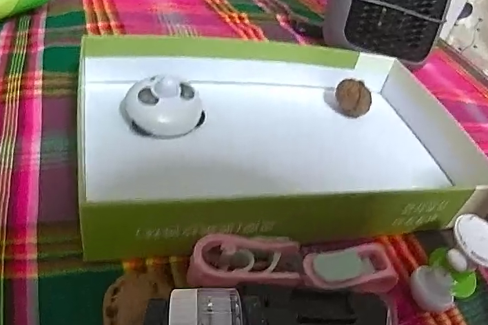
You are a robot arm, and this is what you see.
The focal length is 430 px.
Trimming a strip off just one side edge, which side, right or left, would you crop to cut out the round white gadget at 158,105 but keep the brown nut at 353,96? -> left
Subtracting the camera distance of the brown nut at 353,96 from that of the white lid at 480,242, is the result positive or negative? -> negative
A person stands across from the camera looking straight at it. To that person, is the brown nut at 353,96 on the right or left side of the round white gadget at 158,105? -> left
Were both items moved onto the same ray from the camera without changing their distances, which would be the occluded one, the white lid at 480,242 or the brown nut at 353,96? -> the brown nut
